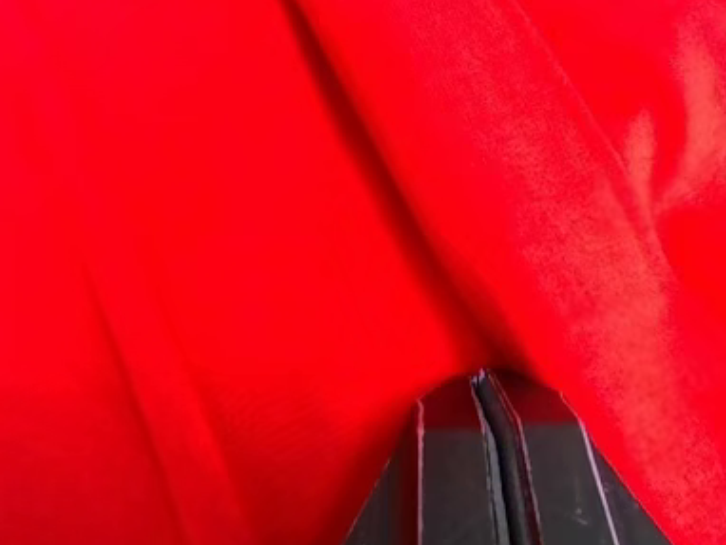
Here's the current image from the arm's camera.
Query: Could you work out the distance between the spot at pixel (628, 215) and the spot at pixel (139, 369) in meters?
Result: approximately 0.066 m
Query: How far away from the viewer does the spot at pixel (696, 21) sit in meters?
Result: approximately 0.113 m
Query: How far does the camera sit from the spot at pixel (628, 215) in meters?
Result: approximately 0.096 m
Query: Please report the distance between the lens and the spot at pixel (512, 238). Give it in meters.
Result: approximately 0.091 m
